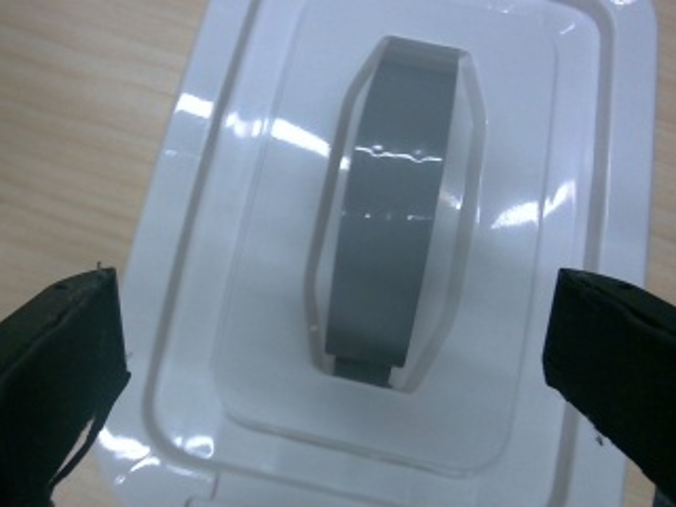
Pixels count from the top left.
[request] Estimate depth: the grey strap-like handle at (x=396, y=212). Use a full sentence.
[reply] The grey strap-like handle at (x=396, y=212) sits 0.123 meters from the camera.
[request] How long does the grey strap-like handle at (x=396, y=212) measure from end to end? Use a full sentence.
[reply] Along its longest axis, the grey strap-like handle at (x=396, y=212) measures 0.106 meters.
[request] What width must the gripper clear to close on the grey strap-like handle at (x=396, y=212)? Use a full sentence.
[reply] To grasp the grey strap-like handle at (x=396, y=212), the gripper must open about 0.025 meters.
